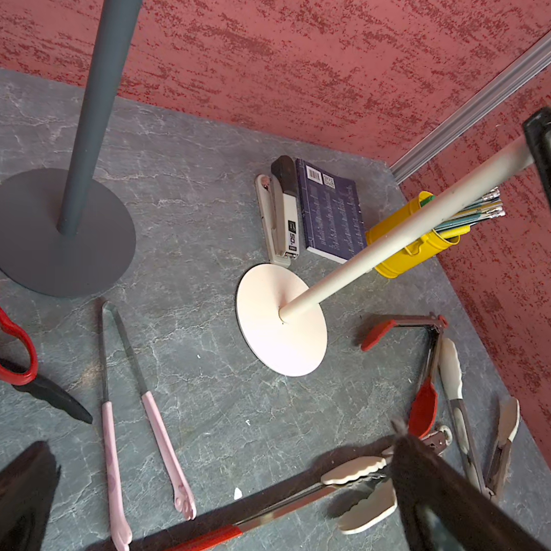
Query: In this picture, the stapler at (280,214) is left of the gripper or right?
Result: For the stapler at (280,214), it's right.
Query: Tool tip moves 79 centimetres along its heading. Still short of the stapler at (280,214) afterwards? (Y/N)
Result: N
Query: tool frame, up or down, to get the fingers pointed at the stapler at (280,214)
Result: It's down.
